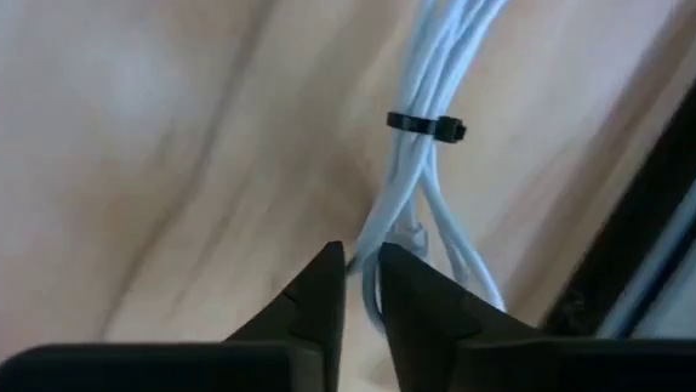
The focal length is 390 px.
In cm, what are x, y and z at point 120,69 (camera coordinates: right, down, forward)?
(-6.2, -3.4, 10.4)

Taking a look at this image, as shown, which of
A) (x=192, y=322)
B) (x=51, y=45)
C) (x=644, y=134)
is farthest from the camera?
(x=644, y=134)

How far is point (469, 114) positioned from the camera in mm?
127

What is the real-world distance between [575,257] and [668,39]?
0.080 meters

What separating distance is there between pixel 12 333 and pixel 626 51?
0.689ft

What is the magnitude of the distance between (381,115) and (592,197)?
0.082 m

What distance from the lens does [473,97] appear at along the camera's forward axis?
12.6 centimetres

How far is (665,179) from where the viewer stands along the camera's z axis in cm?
13.5

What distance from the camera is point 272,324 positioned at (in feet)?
0.205

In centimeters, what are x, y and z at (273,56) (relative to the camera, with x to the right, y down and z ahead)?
(-2.1, -4.0, 11.2)

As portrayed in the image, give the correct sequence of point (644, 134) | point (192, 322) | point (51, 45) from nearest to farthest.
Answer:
point (51, 45)
point (192, 322)
point (644, 134)

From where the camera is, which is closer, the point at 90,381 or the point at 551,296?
the point at 90,381

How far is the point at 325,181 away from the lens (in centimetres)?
12.1

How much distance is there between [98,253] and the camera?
0.111 m

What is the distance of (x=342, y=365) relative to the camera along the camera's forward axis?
13.3 cm

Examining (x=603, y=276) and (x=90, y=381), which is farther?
(x=603, y=276)

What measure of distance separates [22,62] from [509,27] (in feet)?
0.455

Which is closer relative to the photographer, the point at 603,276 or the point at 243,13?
the point at 243,13

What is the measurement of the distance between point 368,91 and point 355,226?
0.041 m

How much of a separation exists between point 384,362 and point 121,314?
0.281 feet

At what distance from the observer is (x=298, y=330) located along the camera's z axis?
0.061 meters

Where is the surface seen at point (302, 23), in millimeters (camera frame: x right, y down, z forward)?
(-13, -49, 112)

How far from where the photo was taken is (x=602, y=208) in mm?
143
